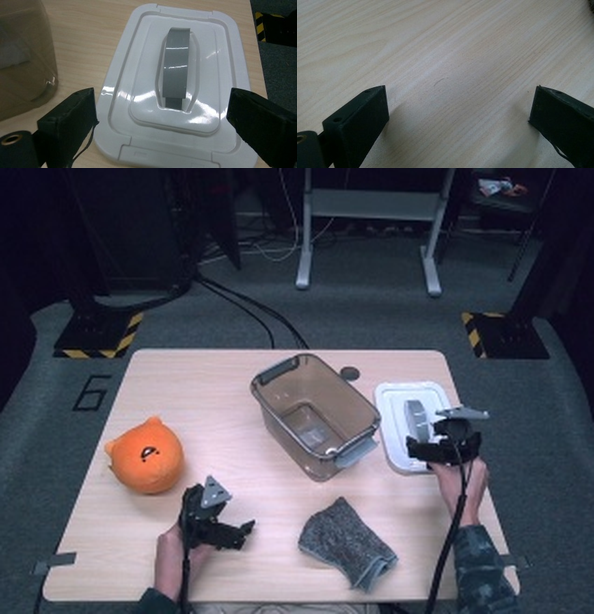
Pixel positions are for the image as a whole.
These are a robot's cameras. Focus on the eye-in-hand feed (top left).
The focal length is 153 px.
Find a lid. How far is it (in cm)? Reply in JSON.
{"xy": [140, 52], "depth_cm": 21.8}
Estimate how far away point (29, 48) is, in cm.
21.6
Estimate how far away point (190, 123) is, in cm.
15.9
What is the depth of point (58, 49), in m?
0.219
